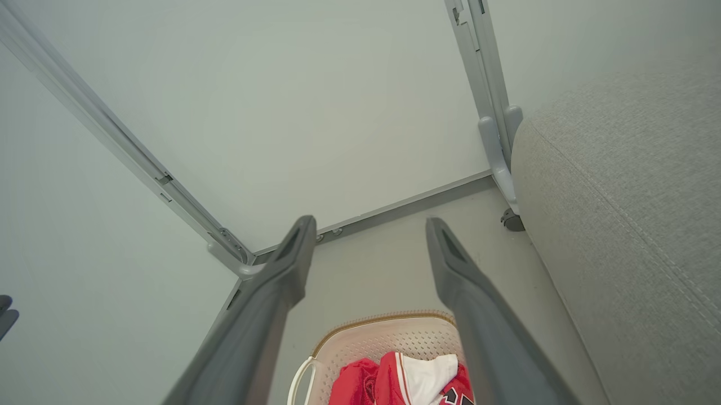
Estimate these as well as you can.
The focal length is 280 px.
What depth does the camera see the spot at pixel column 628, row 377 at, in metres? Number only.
0.240
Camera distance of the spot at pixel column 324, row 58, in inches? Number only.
26.4
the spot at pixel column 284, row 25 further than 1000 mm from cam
no
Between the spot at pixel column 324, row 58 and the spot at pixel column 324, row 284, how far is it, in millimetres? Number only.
650
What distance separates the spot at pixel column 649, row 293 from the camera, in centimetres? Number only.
20.8
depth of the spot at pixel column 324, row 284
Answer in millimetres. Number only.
882
